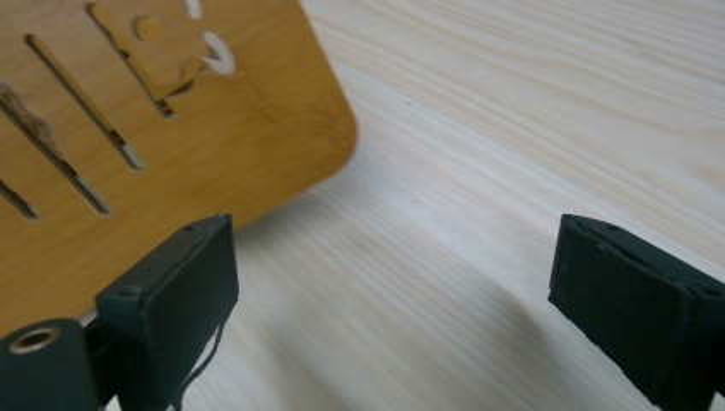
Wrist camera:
What's the camera depth reading for the spot at (x=17, y=264)?
[A] 224 mm [B] 105 mm
Answer:
B
the slotted board at (x=212, y=110) further than 200 mm from cam
[A] No [B] Yes
Answer:
A
Give me the difference in range between the spot at (x=689, y=71) and the spot at (x=512, y=220), the first being farther.
Answer:
29 mm
Which one is more in the foreground, the spot at (x=96, y=278) or the spot at (x=611, y=23)?
[A] the spot at (x=611, y=23) [B] the spot at (x=96, y=278)
Answer:
B
What depth would a depth sensor at the camera report for the spot at (x=122, y=237)?
[A] 102 mm [B] 165 mm
Answer:
A
Give me the range from the camera to the spot at (x=524, y=76).
[A] 235 mm [B] 159 mm
Answer:
B
